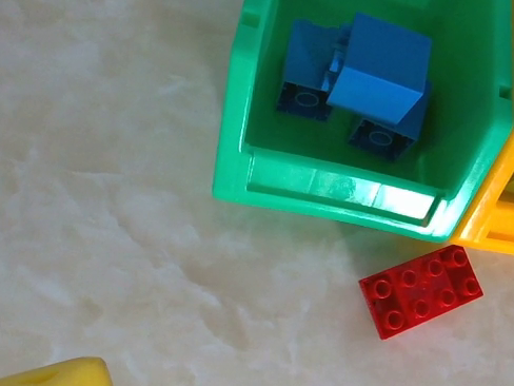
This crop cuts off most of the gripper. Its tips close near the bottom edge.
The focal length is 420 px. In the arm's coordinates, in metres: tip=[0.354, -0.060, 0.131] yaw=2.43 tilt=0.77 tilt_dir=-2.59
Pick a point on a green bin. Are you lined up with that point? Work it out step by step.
Green bin: pixel (331, 191)
Going straight down, the gripper lands at: (248, 363)
Gap right in the picture: about 0.030 m
Gap up in the picture: about 0.079 m
Picture right, in the arm's axes = (cos(yaw), sin(yaw)) = (cos(2.43), sin(2.43)) = (-0.757, 0.653)
Picture up, in the arm's axes = (-sin(yaw), cos(yaw)) = (-0.653, -0.757)
Move = gap right * picture right + gap up * picture up = 0.030 * (-0.757, 0.653) + 0.079 * (-0.653, -0.757) = (-0.074, -0.040) m
Goal = tip + move = (0.354, -0.060) + (-0.074, -0.040) = (0.280, -0.100) m
Length of the move = sqrt((-0.074)^2 + (-0.040)^2) = 0.084 m
Lined up (within 0.02 m)? 0.084 >= 0.02, so no
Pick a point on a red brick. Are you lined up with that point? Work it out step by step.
Red brick: pixel (421, 289)
Going straight down, the gripper lands at: (248, 363)
Gap right in the picture: about 0.084 m
Gap up in the picture: about 0.037 m
Picture right, in the arm's axes = (cos(yaw), sin(yaw)) = (cos(2.43), sin(2.43)) = (-0.757, 0.653)
Picture up, in the arm's axes = (-sin(yaw), cos(yaw)) = (-0.653, -0.757)
Move = gap right * picture right + gap up * picture up = 0.084 * (-0.757, 0.653) + 0.037 * (-0.653, -0.757) = (-0.088, 0.027) m
Goal = tip + move = (0.354, -0.060) + (-0.088, 0.027) = (0.266, -0.033) m
Length of the move = sqrt((-0.088)^2 + 0.027^2) = 0.092 m
Lined up (within 0.02 m)? 0.092 >= 0.02, so no
